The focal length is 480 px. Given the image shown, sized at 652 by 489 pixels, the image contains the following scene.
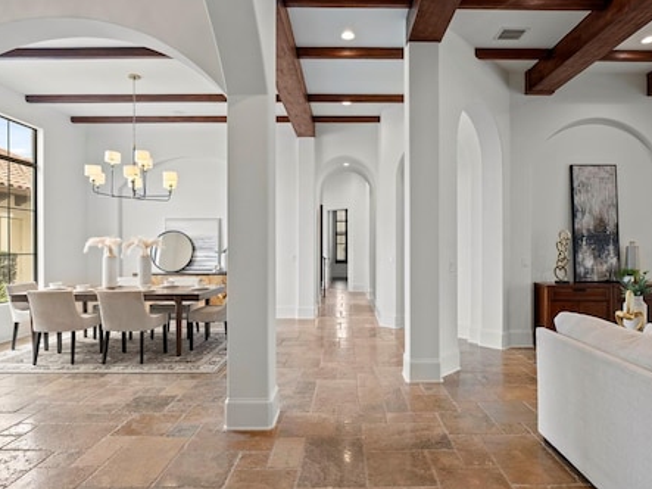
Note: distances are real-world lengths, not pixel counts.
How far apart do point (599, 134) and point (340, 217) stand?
922cm

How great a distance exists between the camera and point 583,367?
2.37 metres

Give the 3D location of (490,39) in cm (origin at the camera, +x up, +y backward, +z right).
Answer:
(208, -476, 167)

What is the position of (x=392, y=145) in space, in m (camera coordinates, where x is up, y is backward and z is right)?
(1.49, -7.09, 1.00)

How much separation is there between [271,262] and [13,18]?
8.01ft

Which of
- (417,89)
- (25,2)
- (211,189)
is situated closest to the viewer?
(25,2)

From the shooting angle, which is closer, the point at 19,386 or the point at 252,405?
the point at 252,405

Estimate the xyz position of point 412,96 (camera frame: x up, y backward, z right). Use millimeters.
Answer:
(1334, -4265, 788)

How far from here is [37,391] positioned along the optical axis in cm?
415

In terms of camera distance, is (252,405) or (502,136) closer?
(252,405)

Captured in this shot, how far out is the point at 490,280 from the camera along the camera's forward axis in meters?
5.66

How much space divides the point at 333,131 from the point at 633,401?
6727 millimetres

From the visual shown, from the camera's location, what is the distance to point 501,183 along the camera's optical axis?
5.56m

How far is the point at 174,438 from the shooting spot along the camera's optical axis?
3076mm

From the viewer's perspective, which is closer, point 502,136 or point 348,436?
point 348,436

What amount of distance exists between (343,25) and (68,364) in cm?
436

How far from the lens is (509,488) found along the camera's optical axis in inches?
92.9

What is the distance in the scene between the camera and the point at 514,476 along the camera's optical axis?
247 centimetres

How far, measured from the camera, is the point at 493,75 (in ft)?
17.8

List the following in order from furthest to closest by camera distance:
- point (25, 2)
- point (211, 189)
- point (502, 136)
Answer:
point (211, 189)
point (502, 136)
point (25, 2)

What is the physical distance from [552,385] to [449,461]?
2.44 feet

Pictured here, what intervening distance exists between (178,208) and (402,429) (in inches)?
270

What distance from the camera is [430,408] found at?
350 centimetres
